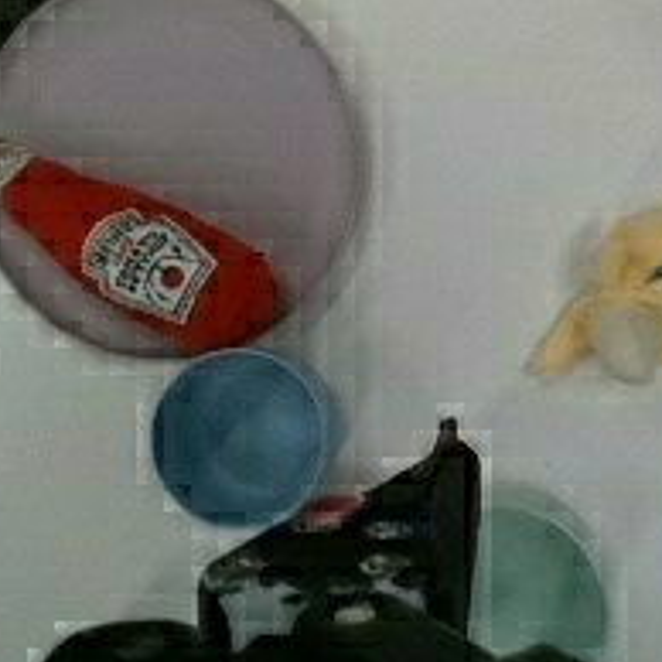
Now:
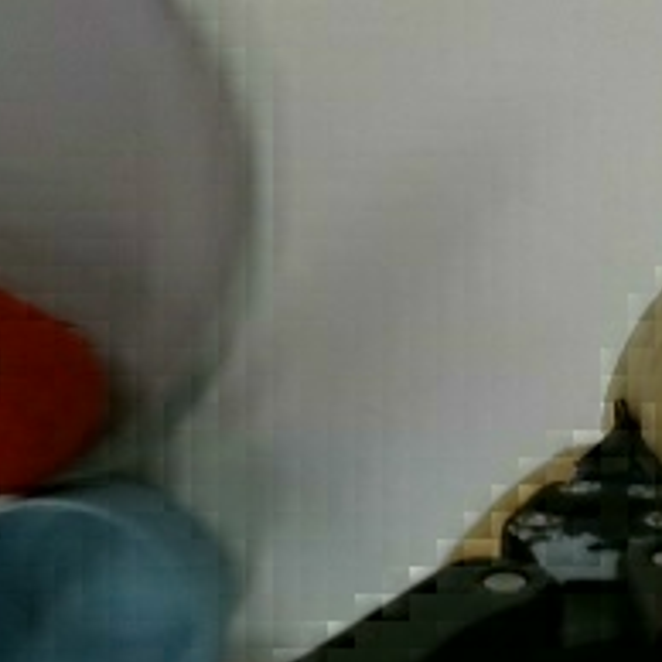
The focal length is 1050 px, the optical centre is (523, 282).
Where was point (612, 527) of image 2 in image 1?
on the gripper
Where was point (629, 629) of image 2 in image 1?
on the gripper
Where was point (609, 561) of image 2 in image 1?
on the gripper
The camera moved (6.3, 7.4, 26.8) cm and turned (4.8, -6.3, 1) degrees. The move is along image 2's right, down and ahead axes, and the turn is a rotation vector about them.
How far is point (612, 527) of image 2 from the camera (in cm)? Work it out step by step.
In image 1: it moves with the camera, so can't triangulate
Estimated depth ≈ 12.6 cm
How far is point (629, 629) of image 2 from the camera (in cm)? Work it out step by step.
In image 1: it moves with the camera, so can't triangulate
Estimated depth ≈ 10.0 cm
